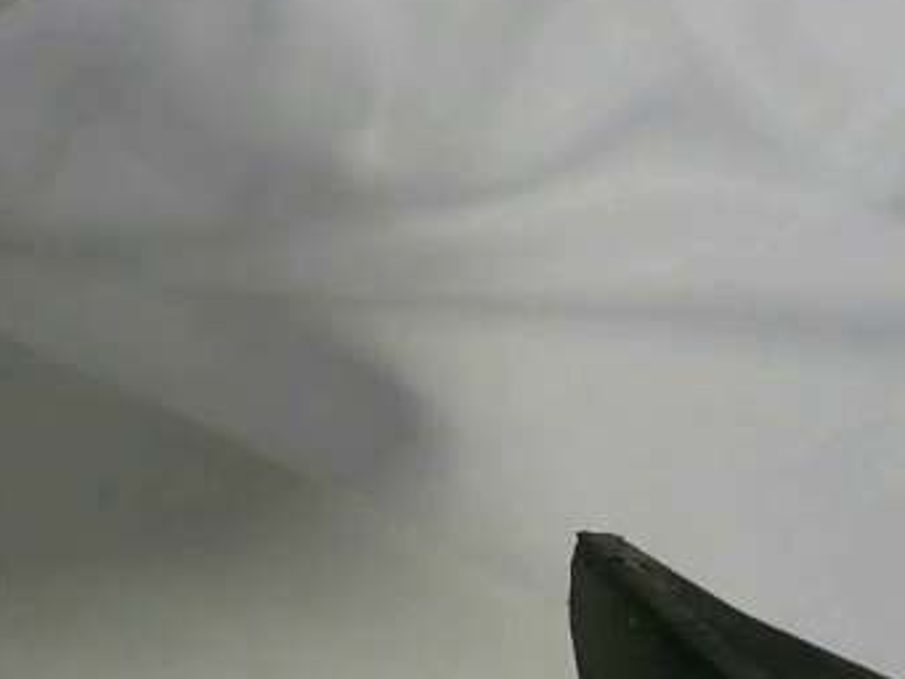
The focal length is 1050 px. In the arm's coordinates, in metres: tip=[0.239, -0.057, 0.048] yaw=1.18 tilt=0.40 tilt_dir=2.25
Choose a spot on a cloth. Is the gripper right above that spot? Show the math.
Cloth: at (670, 173)
Spot straight below the gripper: (236, 413)
Gap right in the picture ~ 0.074 m
Gap up in the picture ~ 0.039 m
Picture right, in the arm's axes = (cos(yaw), sin(yaw)) = (cos(1.18), sin(1.18)) = (0.381, 0.925)
Picture up, in the arm's axes = (-sin(yaw), cos(yaw)) = (-0.925, 0.381)
Move = gap right * picture right + gap up * picture up = 0.074 * (0.381, 0.925) + 0.039 * (-0.925, 0.381) = (-0.008, 0.083) m
New position = tip + move = (0.239, -0.057) + (-0.008, 0.083) = (0.231, 0.026) m
Length of the move = sqrt((-0.008)**2 + 0.083**2) = 0.083 m
Lined up (within 0.02 m)? 0.083 >= 0.02, so no
